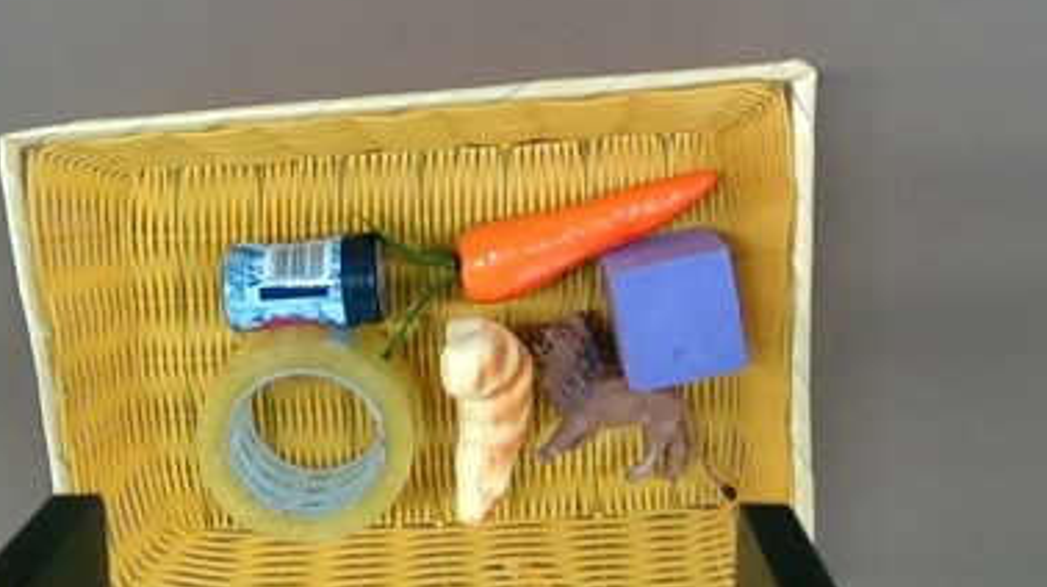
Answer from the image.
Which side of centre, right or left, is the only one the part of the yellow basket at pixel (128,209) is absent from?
right
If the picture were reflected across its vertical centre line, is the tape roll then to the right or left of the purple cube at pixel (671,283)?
right
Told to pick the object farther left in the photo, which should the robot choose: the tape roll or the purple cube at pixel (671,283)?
the tape roll
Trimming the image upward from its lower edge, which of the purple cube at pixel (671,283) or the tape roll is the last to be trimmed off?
the purple cube
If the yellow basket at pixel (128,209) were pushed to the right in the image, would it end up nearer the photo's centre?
yes
